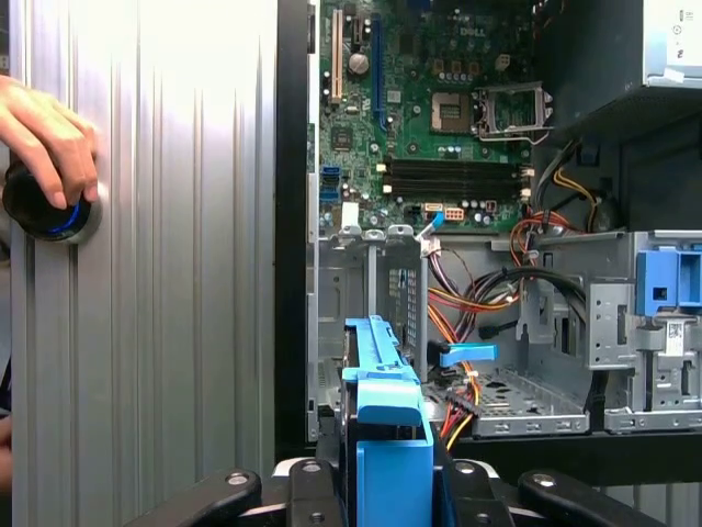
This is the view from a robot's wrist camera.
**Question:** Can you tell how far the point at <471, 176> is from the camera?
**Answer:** ~17.2 in

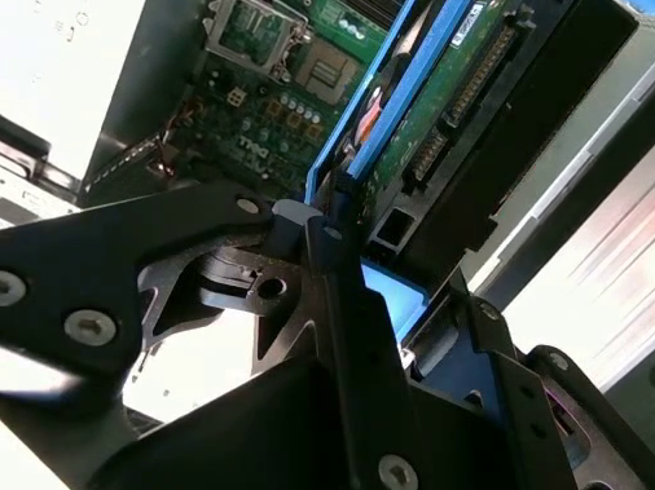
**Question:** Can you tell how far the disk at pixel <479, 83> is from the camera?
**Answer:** ~4.5 in

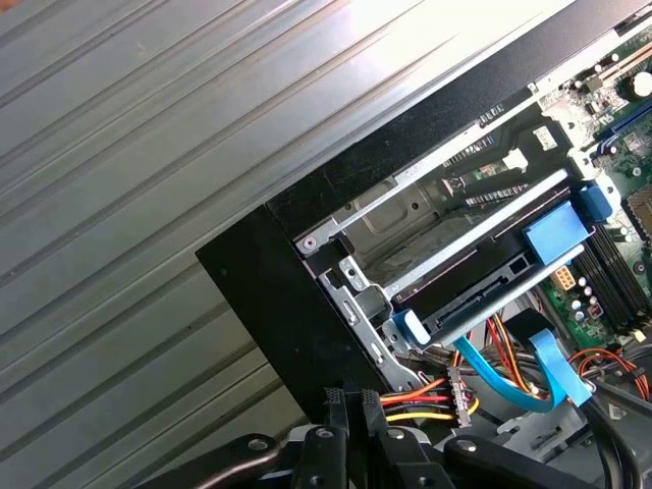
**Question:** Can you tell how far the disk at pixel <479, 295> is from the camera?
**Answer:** ~7.6 in

